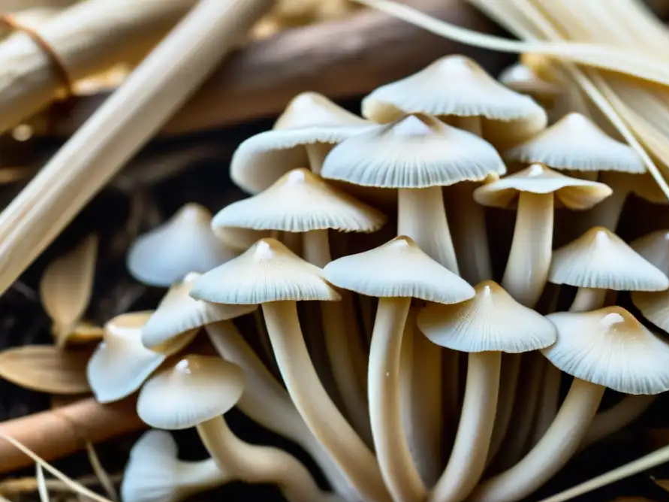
the tan mushroom cap at [455, 96] z distance from camera (meters) = 0.229
camera range to the mushroom at [384, 358] (meters) = 0.222
depth reading for the white mushroom cap at [413, 155] (meters) = 0.213
the dry leaf at [69, 287] ↔ the mushroom cluster at [402, 309] distance (meters) = 0.125
lens-to-dry leaf at [69, 287] distance (meters) = 0.291
distance camera to the mushroom stem at [391, 410] (meters) = 0.226
